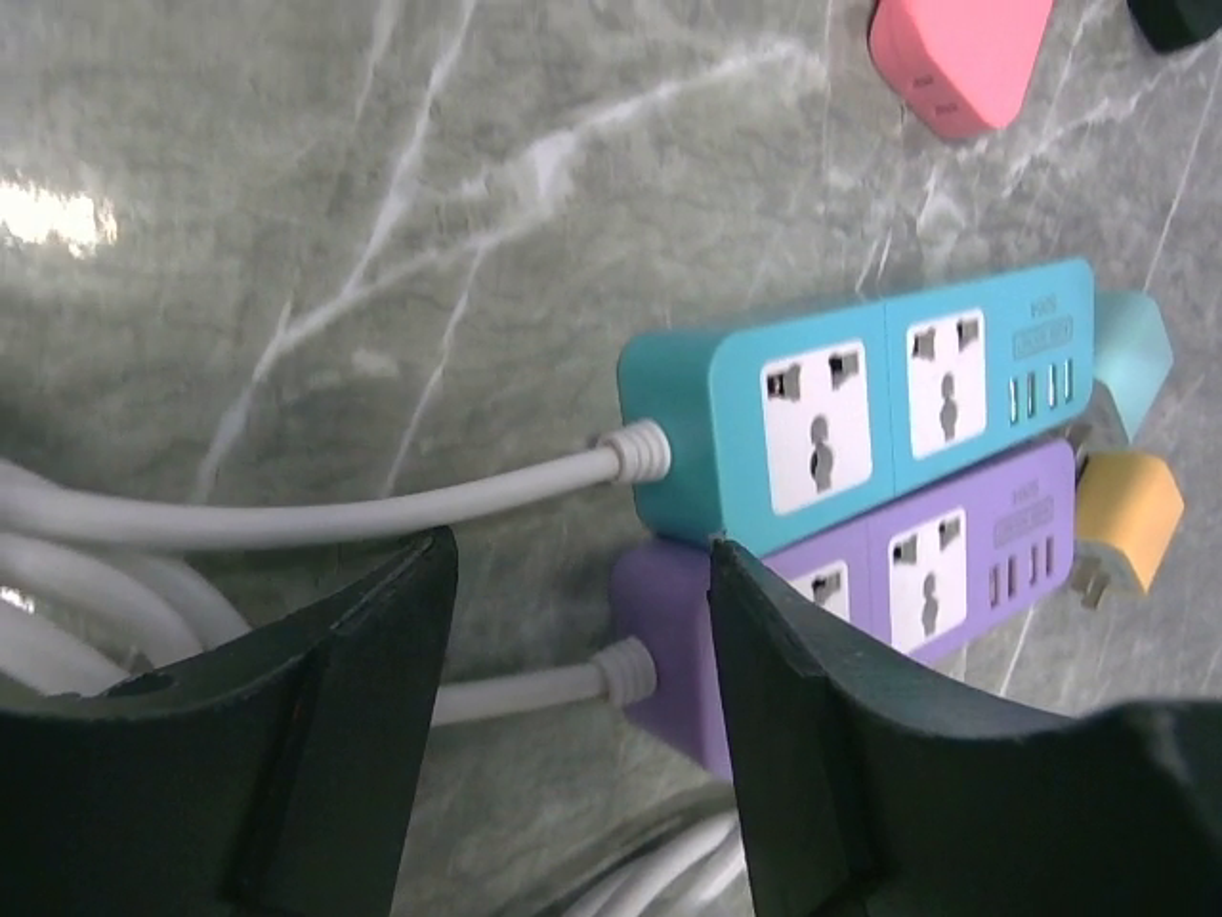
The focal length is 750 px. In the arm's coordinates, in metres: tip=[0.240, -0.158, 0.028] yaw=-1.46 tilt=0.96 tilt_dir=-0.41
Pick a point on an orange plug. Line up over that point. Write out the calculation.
Orange plug: pixel (1127, 522)
Spot straight below the gripper: (532, 536)
Offset right in the picture: about 0.236 m
Offset up in the picture: about -0.013 m
Picture right, in the arm's axes = (cos(yaw), sin(yaw)) = (cos(-1.46), sin(-1.46)) = (0.111, -0.994)
Picture up, in the arm's axes = (-sin(yaw), cos(yaw)) = (0.994, 0.111)
Move = offset right * picture right + offset up * picture up = 0.236 * (0.111, -0.994) + (-0.013) * (0.994, 0.111) = (0.013, -0.236) m
Goal = tip + move = (0.240, -0.158) + (0.013, -0.236) = (0.253, -0.394) m
Length of the move = sqrt(0.013^2 + (-0.236)^2) = 0.236 m
Lined up before moving (within 0.02 m)? 0.236 >= 0.02, so no
